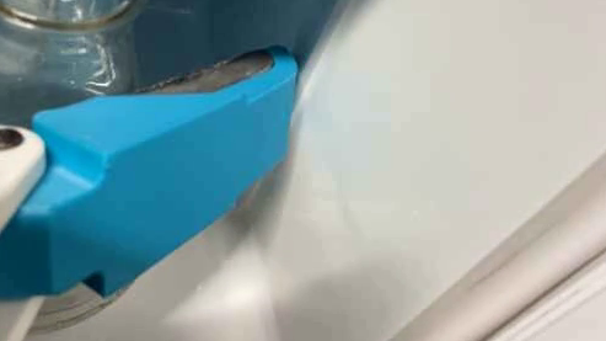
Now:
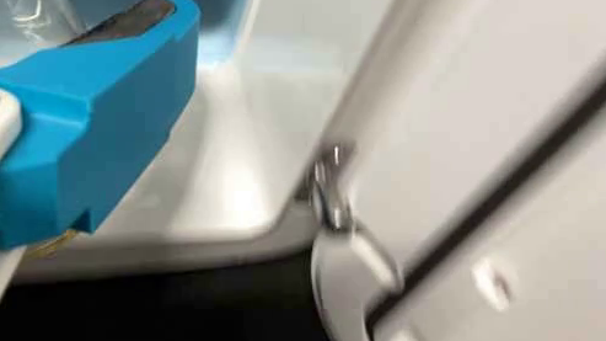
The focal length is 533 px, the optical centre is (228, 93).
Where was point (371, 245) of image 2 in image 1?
out of view
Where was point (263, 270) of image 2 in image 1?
out of view
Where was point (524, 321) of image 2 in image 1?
out of view
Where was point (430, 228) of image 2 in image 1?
out of view
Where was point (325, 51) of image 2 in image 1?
[346, 203]
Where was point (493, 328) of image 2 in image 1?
out of view
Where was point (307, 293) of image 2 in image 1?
out of view
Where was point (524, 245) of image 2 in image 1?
out of view
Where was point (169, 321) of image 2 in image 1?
out of view
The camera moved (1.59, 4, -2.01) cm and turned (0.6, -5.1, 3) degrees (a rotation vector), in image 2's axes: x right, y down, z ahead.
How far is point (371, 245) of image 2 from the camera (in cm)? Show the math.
Match in image 1: out of view, so can't triangulate
Estimated depth ≈ 16.0 cm
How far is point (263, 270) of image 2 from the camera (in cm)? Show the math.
Match in image 1: out of view, so can't triangulate
Estimated depth ≈ 21.4 cm
